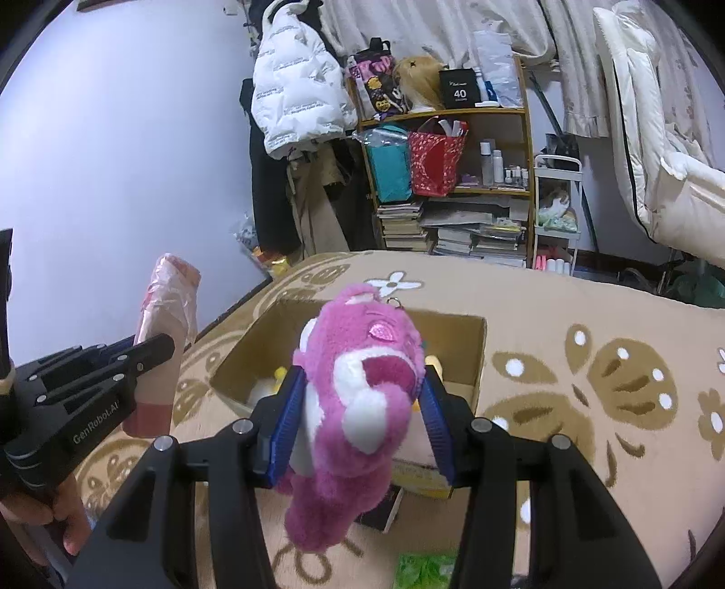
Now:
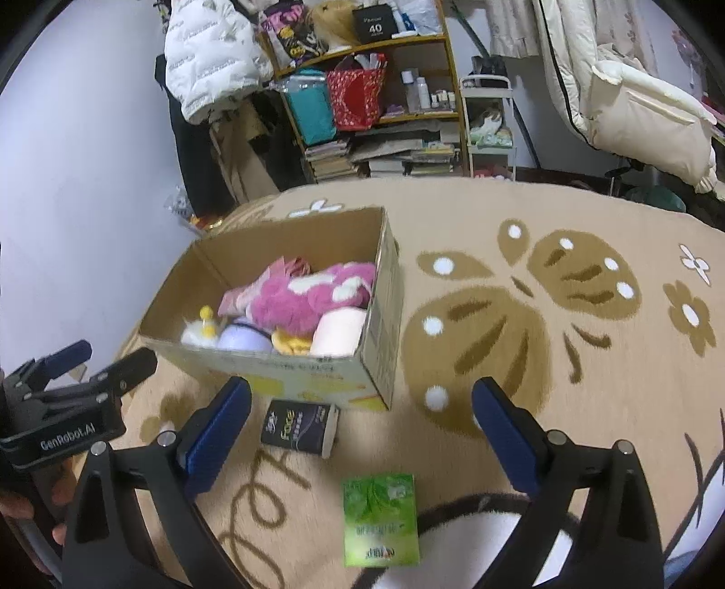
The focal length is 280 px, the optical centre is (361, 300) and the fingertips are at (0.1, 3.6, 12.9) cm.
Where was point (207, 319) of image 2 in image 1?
[282, 379]
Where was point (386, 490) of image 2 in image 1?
[438, 567]
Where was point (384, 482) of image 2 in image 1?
[438, 561]
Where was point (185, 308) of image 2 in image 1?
[257, 365]
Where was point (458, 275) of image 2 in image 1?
[526, 378]
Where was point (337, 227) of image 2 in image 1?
[435, 326]
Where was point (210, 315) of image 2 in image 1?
[284, 375]
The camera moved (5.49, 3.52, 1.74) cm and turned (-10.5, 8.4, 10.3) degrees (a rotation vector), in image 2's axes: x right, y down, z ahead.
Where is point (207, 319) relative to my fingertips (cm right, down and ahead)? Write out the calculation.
In image 1: (282, 379)
Lens distortion: too large to triangulate
Estimated depth ~ 29.2 cm
Right of the camera ~ -18.0 cm
Down from the camera ~ 2.2 cm
From the fingertips = (right, down, depth) - fingertips = (-18.0, 2.2, 29.2) - (0.1, 3.6, 12.9) = (-18.1, -1.4, 16.3) cm
Between the fingers? no
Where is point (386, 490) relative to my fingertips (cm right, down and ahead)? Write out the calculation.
In image 1: (438, 567)
Lens distortion: too large to triangulate
Estimated depth ~ 16.9 cm
Right of the camera ~ 1.8 cm
Down from the camera ~ 13.8 cm
From the fingertips = (right, down, depth) - fingertips = (1.8, 13.8, 16.9) - (0.1, 3.6, 12.9) = (1.7, 10.2, 4.0) cm
Between the fingers? no
